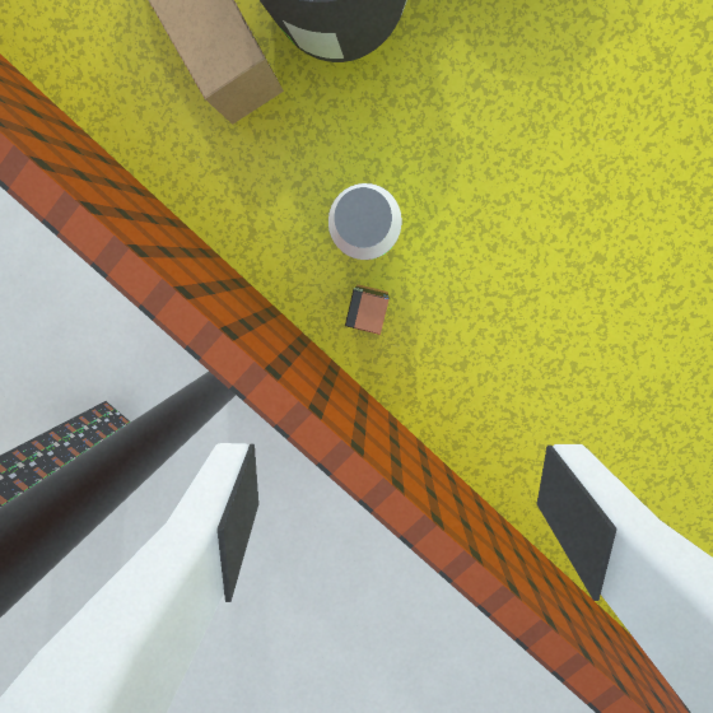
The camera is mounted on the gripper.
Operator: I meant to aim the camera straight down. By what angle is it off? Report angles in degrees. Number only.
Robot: 12
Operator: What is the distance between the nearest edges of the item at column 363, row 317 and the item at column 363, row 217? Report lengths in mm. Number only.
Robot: 18
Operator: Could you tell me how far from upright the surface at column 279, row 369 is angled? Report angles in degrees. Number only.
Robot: 0
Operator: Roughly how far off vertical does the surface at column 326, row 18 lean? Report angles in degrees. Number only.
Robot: 5
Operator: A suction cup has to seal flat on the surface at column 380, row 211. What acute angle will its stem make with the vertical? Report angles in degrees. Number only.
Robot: 0
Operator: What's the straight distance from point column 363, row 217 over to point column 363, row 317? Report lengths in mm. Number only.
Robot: 66
